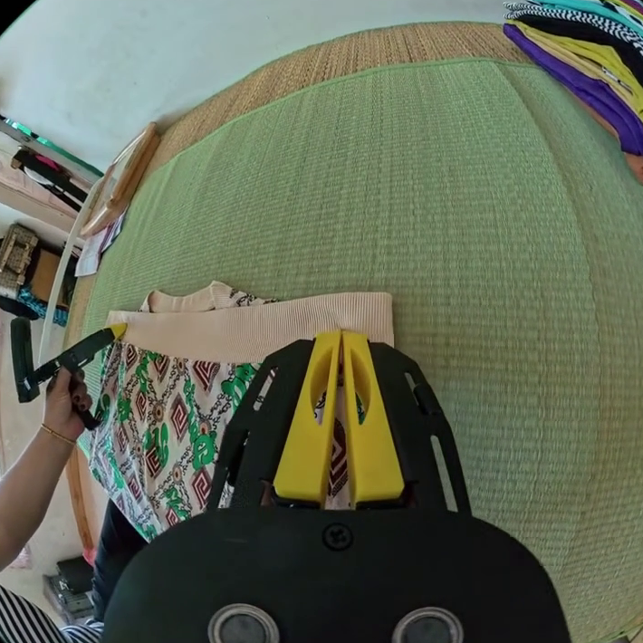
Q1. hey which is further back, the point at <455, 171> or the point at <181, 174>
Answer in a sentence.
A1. As for the point at <455, 171> and the point at <181, 174>, the farther away is the point at <181, 174>.

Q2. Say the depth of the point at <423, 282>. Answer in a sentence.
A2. The point at <423, 282> lies at roughly 0.195 m from the camera.

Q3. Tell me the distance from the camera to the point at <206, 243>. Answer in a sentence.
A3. From the lens, the point at <206, 243> is about 0.342 m away.

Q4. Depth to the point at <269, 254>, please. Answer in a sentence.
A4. The point at <269, 254> appears at a camera distance of 0.276 m.

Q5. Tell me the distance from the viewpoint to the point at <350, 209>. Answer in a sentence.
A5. The point at <350, 209> sits 0.244 m from the camera.

